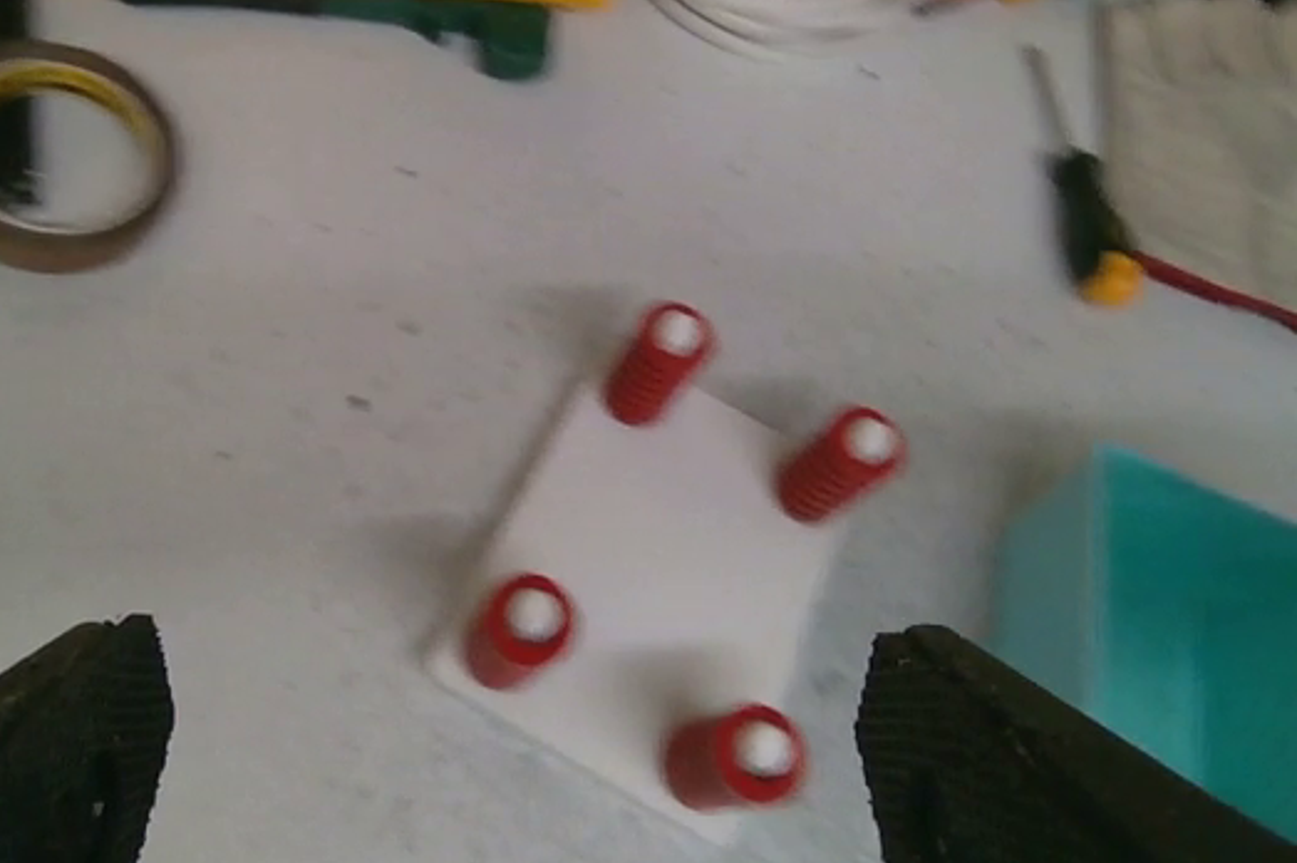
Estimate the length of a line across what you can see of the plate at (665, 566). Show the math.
True size: about 12.3 cm
Opposite edges: (524, 476), (804, 631)
Apparent size = sqrt((804 - 524)^2 + (631 - 476)^2) = 320 px
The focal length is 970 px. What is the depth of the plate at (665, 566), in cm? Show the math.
Depth = focal length * true size / apparent size = 970 * 12.3 / 320 = 37.3 cm
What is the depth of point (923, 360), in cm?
45.5
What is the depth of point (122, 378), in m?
0.38
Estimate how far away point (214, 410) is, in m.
0.38
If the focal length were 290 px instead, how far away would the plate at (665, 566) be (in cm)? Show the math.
Depth = focal length * true size / apparent size = 290 * 12.3 / 320 = 11.1 cm
